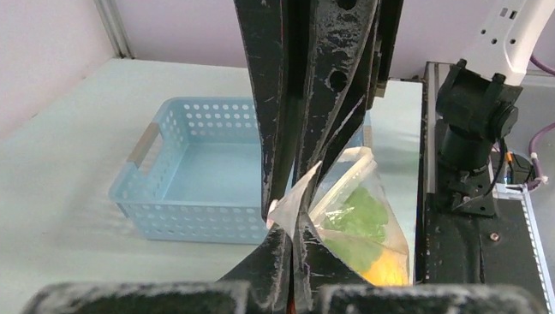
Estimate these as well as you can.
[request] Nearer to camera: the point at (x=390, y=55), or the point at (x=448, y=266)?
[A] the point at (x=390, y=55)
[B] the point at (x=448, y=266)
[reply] A
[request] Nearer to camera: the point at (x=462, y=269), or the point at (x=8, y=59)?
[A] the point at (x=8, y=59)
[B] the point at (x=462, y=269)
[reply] B
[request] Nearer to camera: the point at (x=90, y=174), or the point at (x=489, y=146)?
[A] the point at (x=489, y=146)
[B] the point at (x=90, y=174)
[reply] A
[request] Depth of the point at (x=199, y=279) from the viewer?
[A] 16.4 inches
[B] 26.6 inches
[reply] A
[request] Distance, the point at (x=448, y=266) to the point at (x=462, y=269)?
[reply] 0.6 inches.
